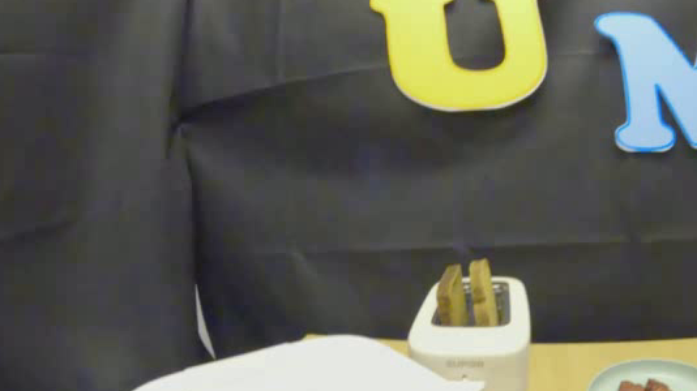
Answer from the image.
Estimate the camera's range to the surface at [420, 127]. The surface at [420, 127] sits about 79.4 cm away.
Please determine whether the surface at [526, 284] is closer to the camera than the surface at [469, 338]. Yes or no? no
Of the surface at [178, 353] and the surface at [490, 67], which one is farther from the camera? It's the surface at [178, 353].
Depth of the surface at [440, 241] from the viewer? The surface at [440, 241] sits about 78.9 cm away.
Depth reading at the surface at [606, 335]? It's 66.7 cm away.
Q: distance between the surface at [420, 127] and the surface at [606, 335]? I'd say 60.1 cm.
